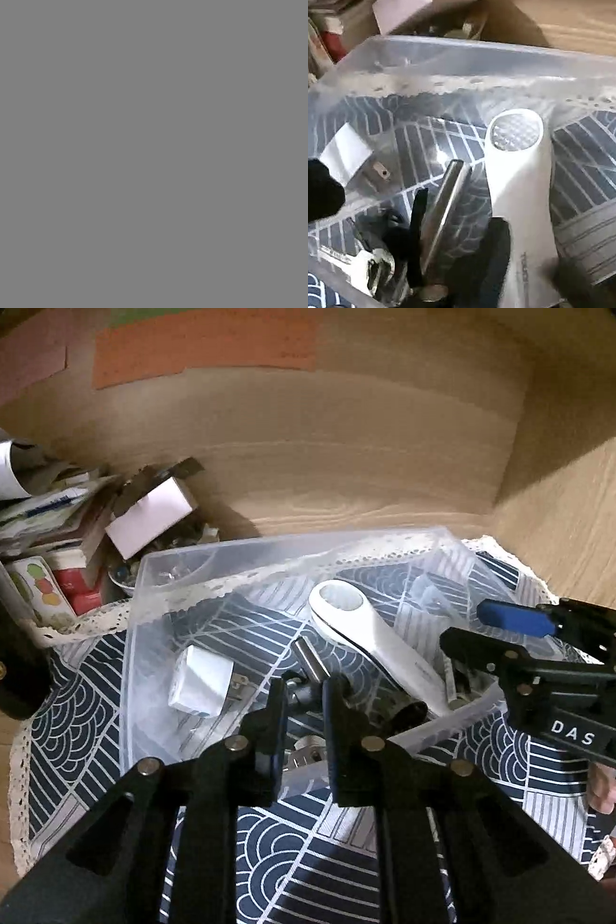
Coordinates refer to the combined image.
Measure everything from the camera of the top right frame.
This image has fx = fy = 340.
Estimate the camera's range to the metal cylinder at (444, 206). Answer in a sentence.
The metal cylinder at (444, 206) appears at a camera distance of 19.6 cm.
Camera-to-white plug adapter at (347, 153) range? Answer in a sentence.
Looking through the camera, the white plug adapter at (347, 153) is about 21.4 cm away.
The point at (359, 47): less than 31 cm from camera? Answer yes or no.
Yes
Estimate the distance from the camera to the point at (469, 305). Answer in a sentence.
Looking through the camera, the point at (469, 305) is about 7.5 cm away.
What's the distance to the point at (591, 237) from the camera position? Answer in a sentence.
The range from the camera to the point at (591, 237) is 17.0 cm.
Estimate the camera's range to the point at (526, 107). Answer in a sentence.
The z-distance from the camera to the point at (526, 107) is 24.7 cm.
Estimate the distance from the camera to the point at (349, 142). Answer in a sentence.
The depth of the point at (349, 142) is 21.4 cm.
